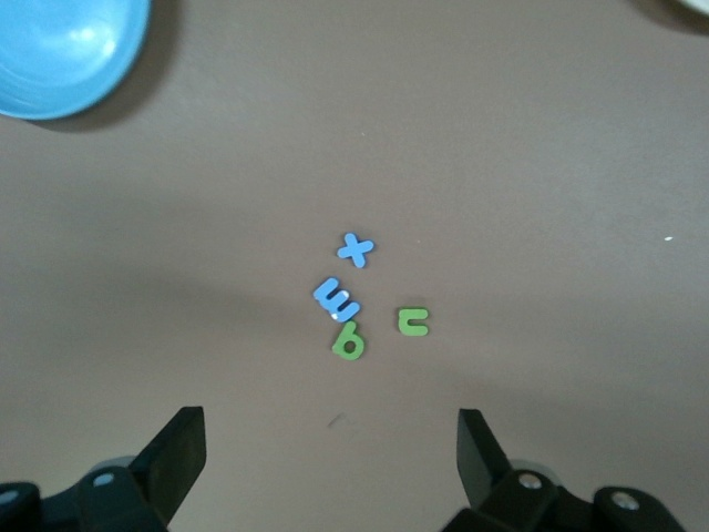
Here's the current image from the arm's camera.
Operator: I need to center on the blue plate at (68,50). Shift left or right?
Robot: It's left for the blue plate at (68,50).
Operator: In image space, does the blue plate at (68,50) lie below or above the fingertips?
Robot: In the picture, the blue plate at (68,50) is above the fingertips.
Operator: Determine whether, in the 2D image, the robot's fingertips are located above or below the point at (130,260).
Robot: The robot's fingertips appear below the point at (130,260) in the 2D image.
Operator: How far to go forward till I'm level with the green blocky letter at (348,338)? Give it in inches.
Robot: The green blocky letter at (348,338) is 8.0 in ahead.
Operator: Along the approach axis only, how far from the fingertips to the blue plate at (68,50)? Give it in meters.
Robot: Something like 0.196 m.
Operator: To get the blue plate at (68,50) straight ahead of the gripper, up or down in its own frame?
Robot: For pointing at the blue plate at (68,50), the required vertical shift in the tool frame is up.
